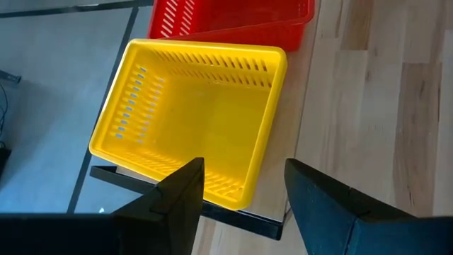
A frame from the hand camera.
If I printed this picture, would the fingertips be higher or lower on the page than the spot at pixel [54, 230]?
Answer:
The fingertips are higher in the picture.
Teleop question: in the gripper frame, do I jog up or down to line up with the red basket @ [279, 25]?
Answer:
The gripper should go up.
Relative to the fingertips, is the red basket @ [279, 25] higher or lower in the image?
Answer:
In the image, the red basket @ [279, 25] appears higher than the fingertips.
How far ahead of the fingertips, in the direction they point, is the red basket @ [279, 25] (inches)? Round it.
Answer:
That'd be 5 in.
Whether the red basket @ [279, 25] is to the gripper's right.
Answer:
Yes
